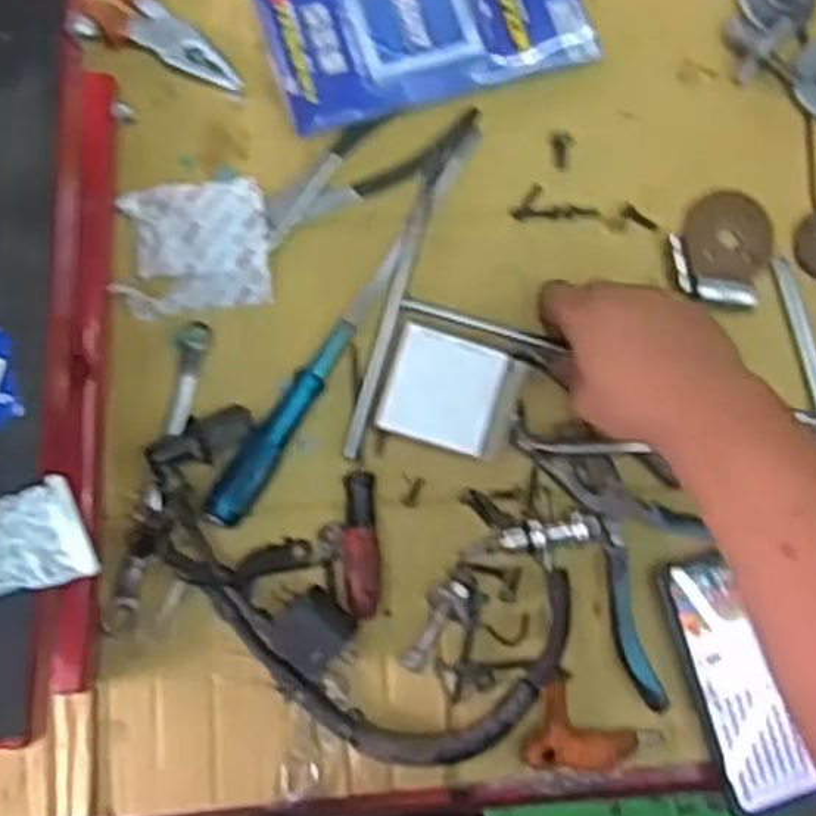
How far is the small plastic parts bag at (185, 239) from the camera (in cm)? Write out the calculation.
Opposite edges: (127, 243), (274, 243)
Physical size ≈ 8.9 cm
Size in pixels = 274 − 127 = 147 px
Focal length ≈ 1080 px
Distance from the camera = focal length × physical size ÷ size in pixels = 1080 × 8.9 ÷ 147 = 65.4 cm
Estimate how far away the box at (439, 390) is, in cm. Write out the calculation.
Opposite edges: (384, 379), (515, 419)
Physical size ≈ 8.4 cm
Size in pixels = √((515 − 384)² + (419 − 379)²) = 137 px
Distance from the camera = focal length × physical size ÷ size in pixels = 1080 × 8.4 ÷ 137 = 66.2 cm
